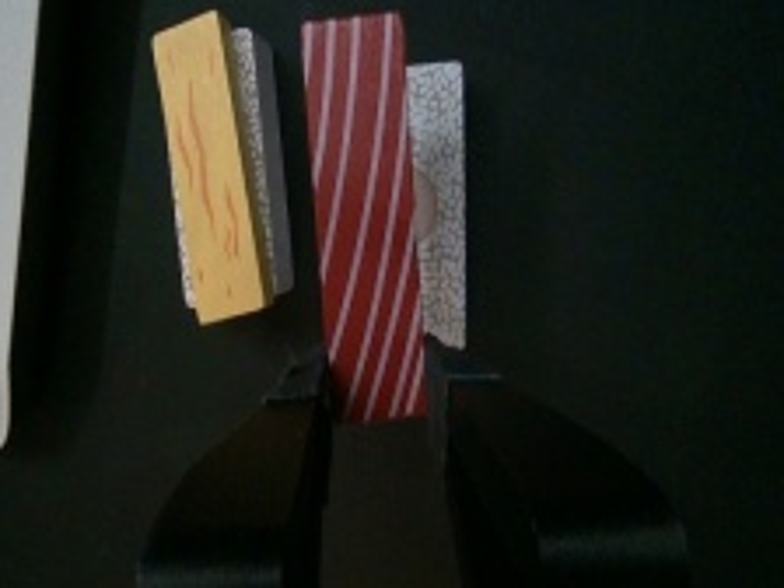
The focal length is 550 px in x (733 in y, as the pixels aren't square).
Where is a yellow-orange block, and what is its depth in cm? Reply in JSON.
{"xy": [211, 162], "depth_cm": 18.4}
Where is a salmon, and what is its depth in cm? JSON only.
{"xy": [362, 106], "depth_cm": 12.9}
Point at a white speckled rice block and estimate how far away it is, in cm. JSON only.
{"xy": [435, 197], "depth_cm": 17.7}
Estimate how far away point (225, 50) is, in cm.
18.1
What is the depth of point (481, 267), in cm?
19.3
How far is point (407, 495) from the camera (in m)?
0.206
